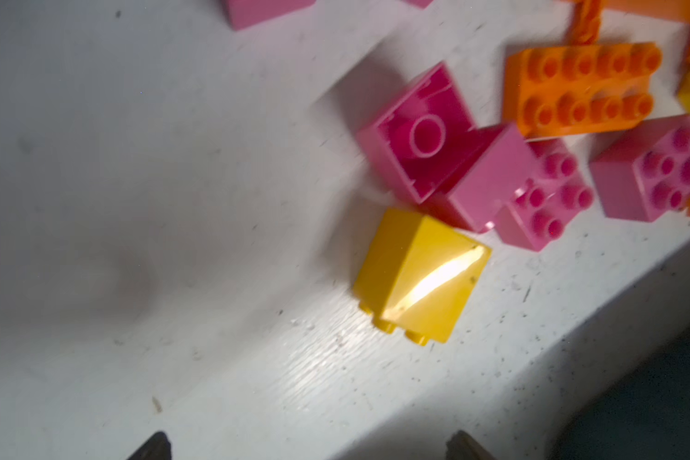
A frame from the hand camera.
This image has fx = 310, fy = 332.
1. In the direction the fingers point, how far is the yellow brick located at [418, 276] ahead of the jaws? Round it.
~4 centimeters.
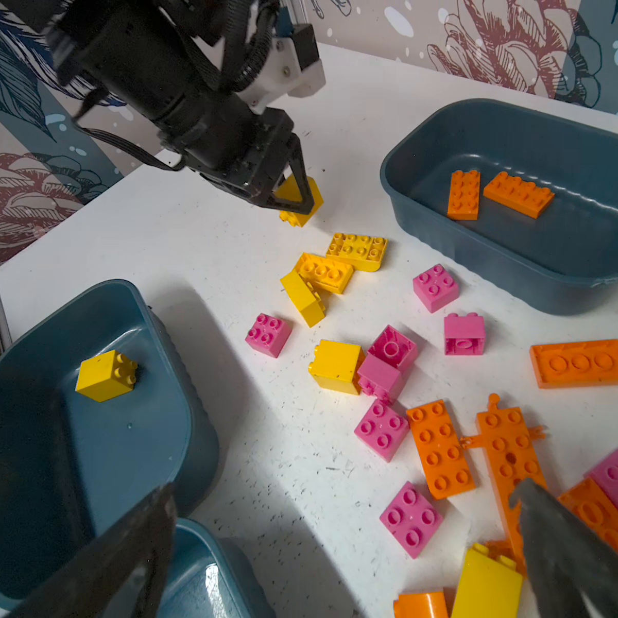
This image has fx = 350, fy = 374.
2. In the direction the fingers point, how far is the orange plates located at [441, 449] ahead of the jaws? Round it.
~13 centimeters.
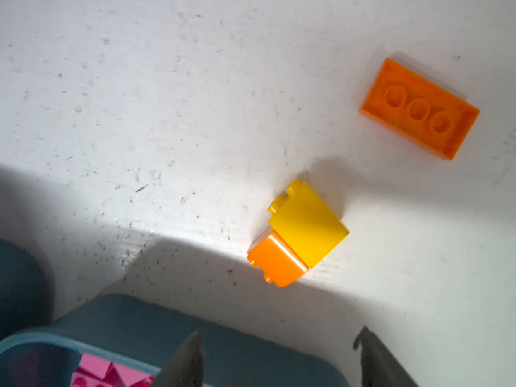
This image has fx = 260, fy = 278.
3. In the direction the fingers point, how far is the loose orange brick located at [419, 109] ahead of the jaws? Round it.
~10 centimeters.
